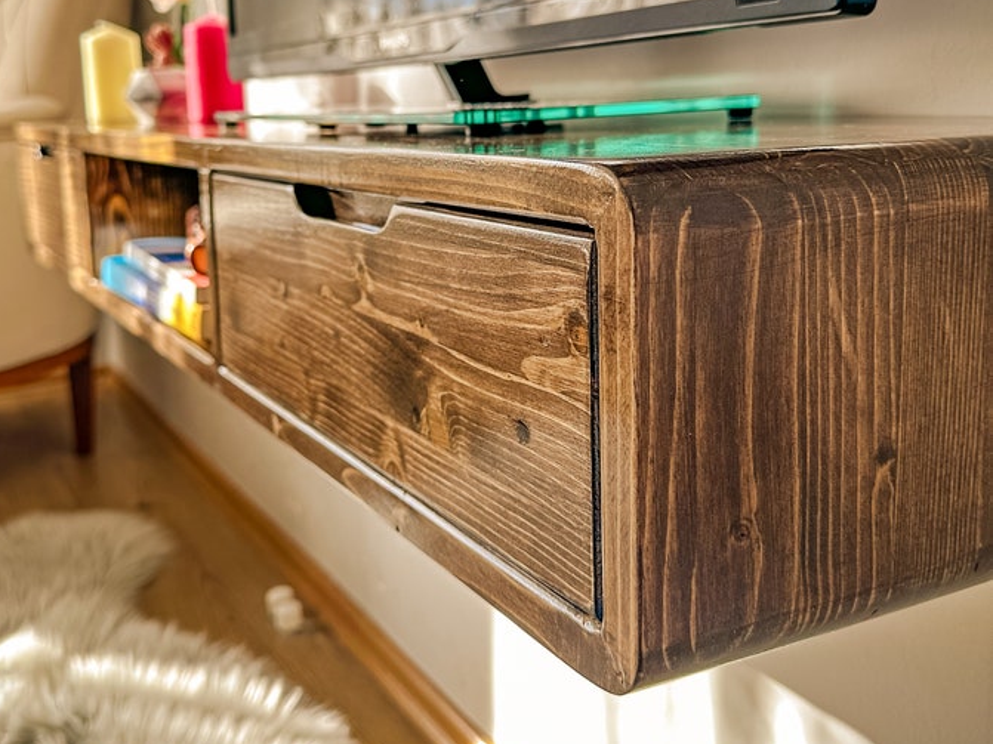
width (the yellow candle at (108, 73)):
0.07 m
estimated depth of the pink candle at (207, 70):
2.05 m
the drawer front panel at (428, 358) depth (from camera):
1.13 m
the yellow candle at (108, 73) maximum length:
0.14 m
approx. length of the pink candle at (207, 70):
0.13 m
the yellow candle at (108, 73) depth estimate:
2.33 m
